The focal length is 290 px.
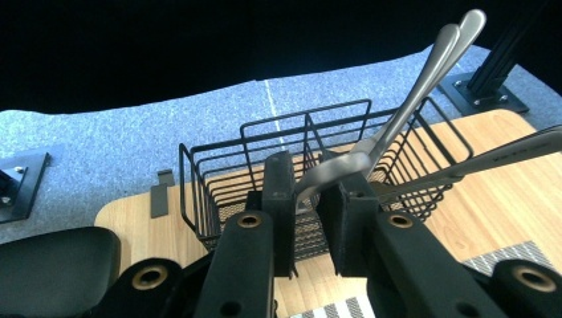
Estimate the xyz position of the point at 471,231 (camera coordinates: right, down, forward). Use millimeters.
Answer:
(214, 82, 321)

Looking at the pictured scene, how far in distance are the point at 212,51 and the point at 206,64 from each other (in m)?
0.059

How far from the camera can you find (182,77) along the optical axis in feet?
3.406

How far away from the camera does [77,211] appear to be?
3.450 feet

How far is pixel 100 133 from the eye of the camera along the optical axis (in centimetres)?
128.4

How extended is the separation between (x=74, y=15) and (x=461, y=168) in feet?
3.236

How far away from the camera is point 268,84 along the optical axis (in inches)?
56.99

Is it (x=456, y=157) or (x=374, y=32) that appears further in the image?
(x=374, y=32)

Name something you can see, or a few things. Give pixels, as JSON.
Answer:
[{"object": "wire basket", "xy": [235, 186]}, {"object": "spoon", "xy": [343, 162]}]

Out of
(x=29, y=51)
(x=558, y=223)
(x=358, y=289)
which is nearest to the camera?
(x=358, y=289)

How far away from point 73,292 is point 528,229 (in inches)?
18.95

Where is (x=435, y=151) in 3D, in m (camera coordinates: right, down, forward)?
(0.210, -0.009, 0.389)

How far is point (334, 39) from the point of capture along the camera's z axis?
106.3cm

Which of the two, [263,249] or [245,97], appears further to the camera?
[245,97]

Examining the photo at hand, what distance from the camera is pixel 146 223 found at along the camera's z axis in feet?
1.117

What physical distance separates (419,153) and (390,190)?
162mm

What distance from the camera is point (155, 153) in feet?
3.963

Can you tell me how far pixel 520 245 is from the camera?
30.9 cm
